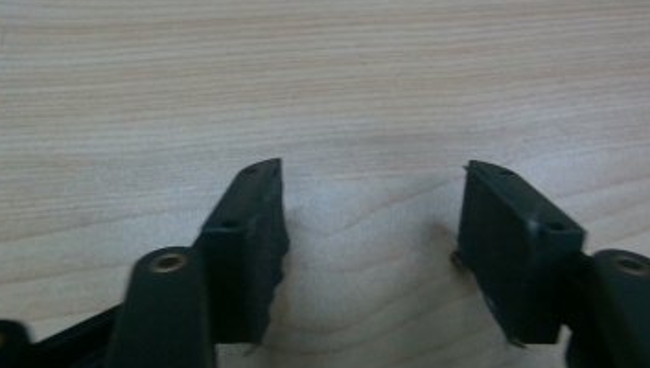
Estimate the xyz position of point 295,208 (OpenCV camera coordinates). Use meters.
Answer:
(-0.008, 0.007, 0.111)

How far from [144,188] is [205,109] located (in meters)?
0.031

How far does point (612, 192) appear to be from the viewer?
0.112 m

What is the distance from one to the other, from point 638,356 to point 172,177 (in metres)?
0.109

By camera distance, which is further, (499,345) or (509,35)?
(509,35)

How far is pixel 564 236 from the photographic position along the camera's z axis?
0.065 metres

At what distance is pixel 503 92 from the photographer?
5.01 inches

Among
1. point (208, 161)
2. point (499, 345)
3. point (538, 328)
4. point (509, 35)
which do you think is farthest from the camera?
point (509, 35)

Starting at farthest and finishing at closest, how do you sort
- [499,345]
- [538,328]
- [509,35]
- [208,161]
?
[509,35] → [208,161] → [499,345] → [538,328]

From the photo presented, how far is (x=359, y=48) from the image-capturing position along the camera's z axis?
0.447 feet

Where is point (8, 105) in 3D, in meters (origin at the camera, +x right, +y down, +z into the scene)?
(-0.100, -0.025, 0.127)

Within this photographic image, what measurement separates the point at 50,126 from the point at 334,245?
0.095 metres

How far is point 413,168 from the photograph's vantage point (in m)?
0.116

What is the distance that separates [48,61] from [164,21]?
4.0 centimetres

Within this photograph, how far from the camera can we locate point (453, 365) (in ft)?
0.306

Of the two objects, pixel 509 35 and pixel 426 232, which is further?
pixel 509 35

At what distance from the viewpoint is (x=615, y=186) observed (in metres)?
0.112

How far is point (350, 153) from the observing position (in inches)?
4.65

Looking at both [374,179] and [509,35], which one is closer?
[374,179]

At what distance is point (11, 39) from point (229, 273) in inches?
5.22

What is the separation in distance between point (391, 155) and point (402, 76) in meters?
0.031

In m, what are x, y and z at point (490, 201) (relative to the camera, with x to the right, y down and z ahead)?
(0.033, 0.003, 0.079)

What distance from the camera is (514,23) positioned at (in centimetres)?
14.1
